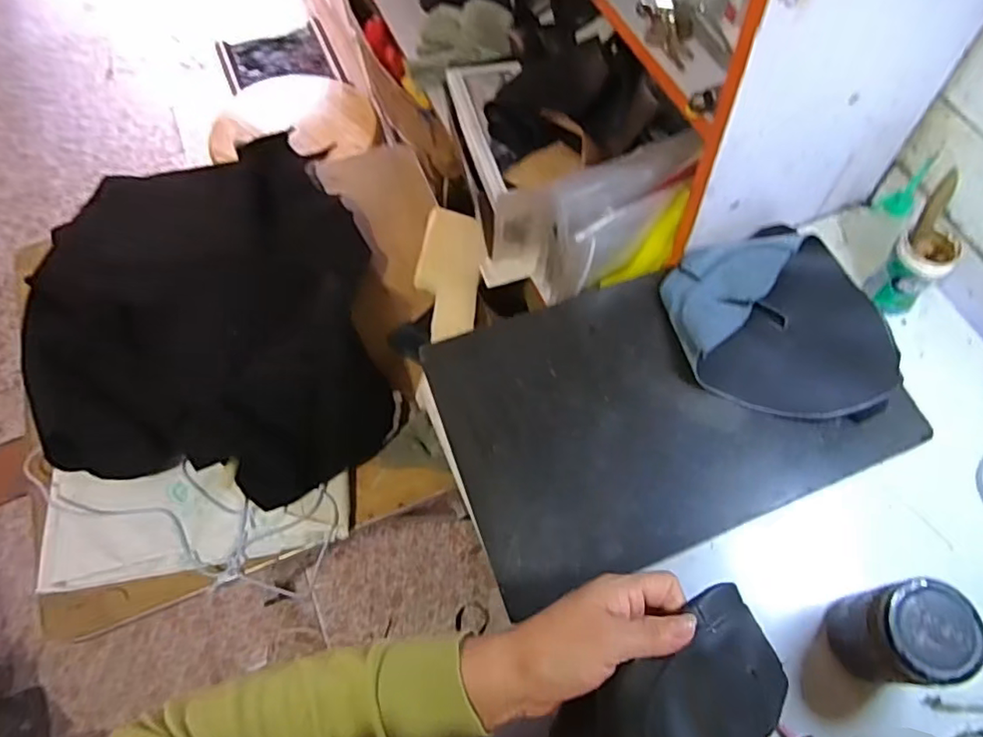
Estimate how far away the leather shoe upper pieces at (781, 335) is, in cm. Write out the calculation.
Opposite edges: (670, 323), (887, 324)
Actual span ≈ 19.6 cm
Span in the image = √((887 - 670)² + (324 - 323)²) = 217 px
Focal length ≈ 580 px
Depth = focal length × actual span / span in the image = 580 × 19.6 / 217 = 52.4 cm
